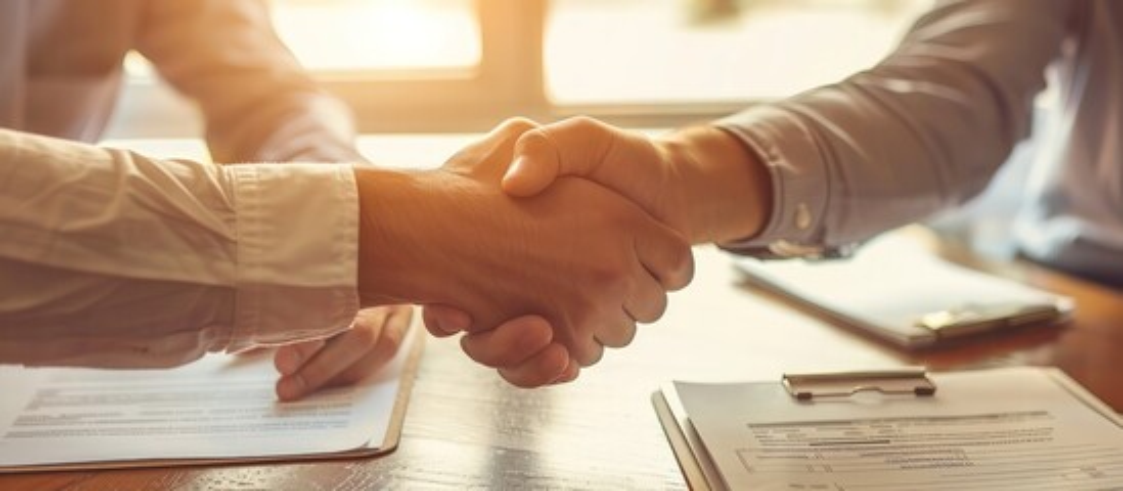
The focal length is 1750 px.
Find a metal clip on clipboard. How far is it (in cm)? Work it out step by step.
Pixel: (860, 383)
Opposite edges: (784, 385), (931, 381)
Apparent size = sqrt((931 - 784)^2 + (385 - 381)^2) = 147 px
True size ≈ 9.5 cm
Distance = focal length * true size / apparent size = 1750 * 9.5 / 147 = 113.1 cm
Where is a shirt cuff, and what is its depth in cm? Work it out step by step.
Pixel: (293, 252)
Opposite edges: (285, 342), (301, 164)
Apparent size = sqrt((301 - 285)^2 + (342 - 164)^2) = 179 px
True size ≈ 11.0 cm
Distance = focal length * true size / apparent size = 1750 * 11.0 / 179 = 107.5 cm
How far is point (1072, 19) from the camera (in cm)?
157.3
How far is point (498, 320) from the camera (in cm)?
118.4
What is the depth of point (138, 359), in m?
1.071
